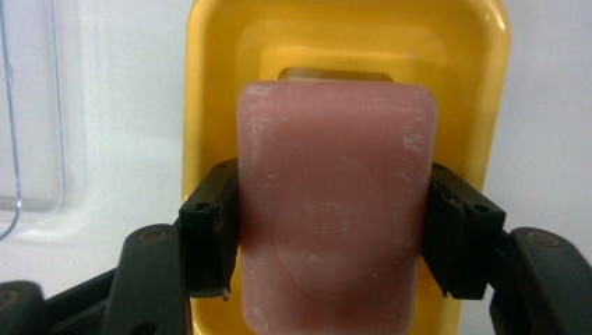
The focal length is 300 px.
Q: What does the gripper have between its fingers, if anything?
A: A pink bar of soap
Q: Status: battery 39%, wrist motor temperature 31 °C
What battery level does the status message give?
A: The status message gives a battery level of 39%.
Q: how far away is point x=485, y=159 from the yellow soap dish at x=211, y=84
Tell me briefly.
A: About 9 cm, straight-line.
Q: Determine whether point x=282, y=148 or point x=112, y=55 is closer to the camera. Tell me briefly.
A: Going with point x=282, y=148.
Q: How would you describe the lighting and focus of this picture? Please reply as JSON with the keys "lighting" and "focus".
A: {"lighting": "fairly dim and cool", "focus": "slightly soft"}
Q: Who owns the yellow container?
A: Can't tell from the photo
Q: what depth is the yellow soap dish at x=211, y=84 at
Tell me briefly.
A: 10 cm, roughly.
